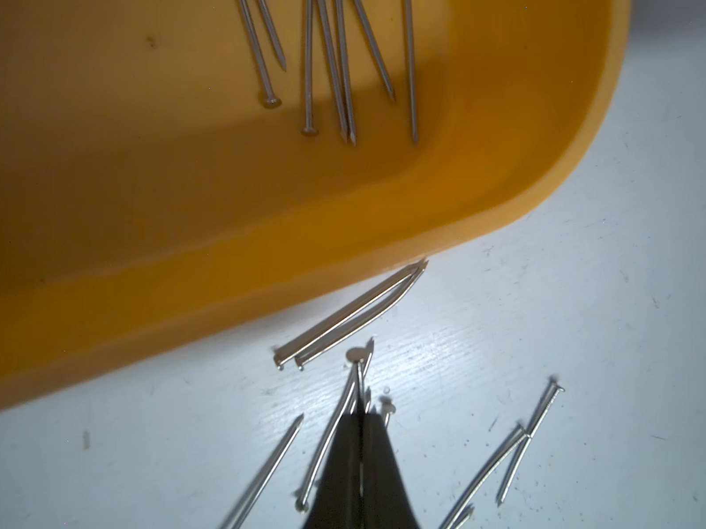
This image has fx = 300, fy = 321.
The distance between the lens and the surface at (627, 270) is 16.3cm.
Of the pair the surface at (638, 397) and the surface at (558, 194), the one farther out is the surface at (638, 397).
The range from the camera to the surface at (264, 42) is 11.2cm.
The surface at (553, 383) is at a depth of 16.5cm.
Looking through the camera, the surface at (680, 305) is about 17.5cm away.
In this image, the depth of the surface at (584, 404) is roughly 17.3cm.
